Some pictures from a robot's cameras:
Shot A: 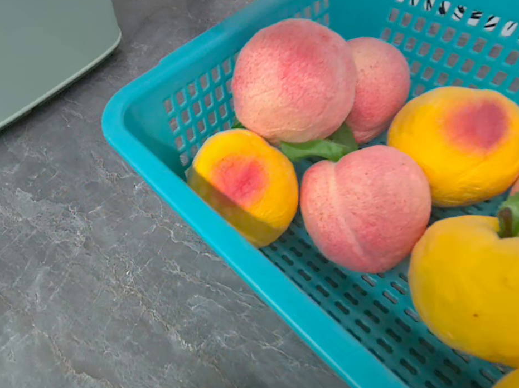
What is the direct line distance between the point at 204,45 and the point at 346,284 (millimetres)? 178 mm.
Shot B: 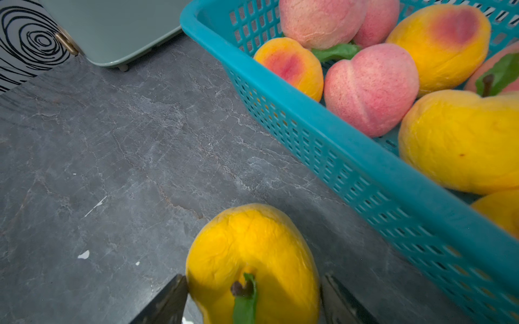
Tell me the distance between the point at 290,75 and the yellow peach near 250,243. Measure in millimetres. 126 mm.
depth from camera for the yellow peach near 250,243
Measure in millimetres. 92 mm.
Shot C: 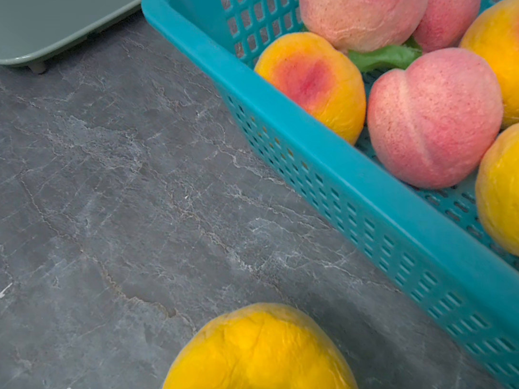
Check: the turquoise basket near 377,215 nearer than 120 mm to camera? Yes.
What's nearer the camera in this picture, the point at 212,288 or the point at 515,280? The point at 515,280.
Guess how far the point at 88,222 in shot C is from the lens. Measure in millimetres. 235 mm.
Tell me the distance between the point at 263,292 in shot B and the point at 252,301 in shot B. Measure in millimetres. 6 mm.
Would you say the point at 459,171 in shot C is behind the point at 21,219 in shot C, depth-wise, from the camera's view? No.
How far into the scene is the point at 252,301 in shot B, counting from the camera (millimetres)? 81 mm.
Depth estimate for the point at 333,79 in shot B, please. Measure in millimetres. 163 mm.
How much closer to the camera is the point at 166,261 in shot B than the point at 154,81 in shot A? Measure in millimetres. 74 mm.
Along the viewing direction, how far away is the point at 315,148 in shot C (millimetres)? 104 mm.
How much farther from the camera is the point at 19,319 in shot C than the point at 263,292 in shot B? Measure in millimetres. 117 mm.
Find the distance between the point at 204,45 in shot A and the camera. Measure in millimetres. 254 mm.
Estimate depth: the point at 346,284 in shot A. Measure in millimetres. 268 mm.
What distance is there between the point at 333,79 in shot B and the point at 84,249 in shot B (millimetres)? 275 mm.
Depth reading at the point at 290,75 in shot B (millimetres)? 152 mm.
